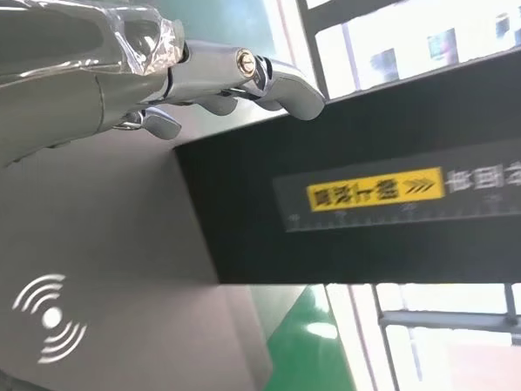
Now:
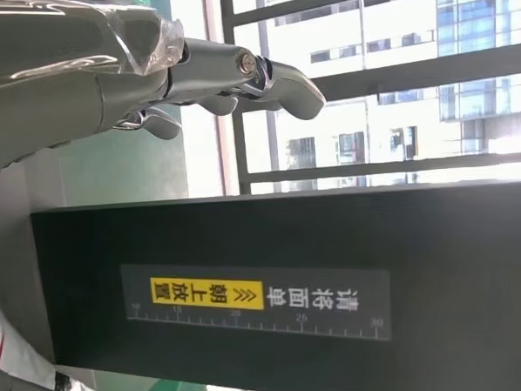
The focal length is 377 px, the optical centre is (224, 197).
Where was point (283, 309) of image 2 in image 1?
[469, 193]
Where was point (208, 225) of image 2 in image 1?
[369, 119]
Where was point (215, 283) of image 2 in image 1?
[383, 179]
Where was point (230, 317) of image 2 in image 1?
[403, 211]
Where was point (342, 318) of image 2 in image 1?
out of view
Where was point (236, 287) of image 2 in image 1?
[408, 179]
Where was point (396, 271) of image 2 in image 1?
out of view
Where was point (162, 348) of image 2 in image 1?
[327, 255]
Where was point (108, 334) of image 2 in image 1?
[267, 251]
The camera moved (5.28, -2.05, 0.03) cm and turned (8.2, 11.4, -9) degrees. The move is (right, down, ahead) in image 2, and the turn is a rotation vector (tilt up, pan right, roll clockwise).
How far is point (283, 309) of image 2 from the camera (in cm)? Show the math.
Match in image 1: (469, 193)
Lens distortion: small
With the camera's turn undone = (469, 193) rotated by (-8.2, -11.4, 9) degrees = (370, 275)
Parallax in x = 370 - 283 = 87 px
Pixels from centre = 370 - 224 = 146 px
Depth = (focal length * move right - pixels from centre * move ahead) / parallax = (377 * 5.28 - 146 * 0.03) / 87 = (1990.56 - 4.38) / 87 = 1986.18 / 87 = 22.8 cm
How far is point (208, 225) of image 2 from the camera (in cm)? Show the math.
Match in image 1: (369, 119)
Lens distortion: small
With the camera's turn undone = (369, 119) rotated by (-8.2, -11.4, 9) degrees = (292, 193)
Parallax in x = 292 - 208 = 84 px
Pixels from centre = 292 - 224 = 68 px
Depth = (focal length * move right - pixels from centre * move ahead) / parallax = (377 * 5.28 - 68 * 0.03) / 84 = (1990.56 - 2.04) / 84 = 1988.52 / 84 = 23.7 cm
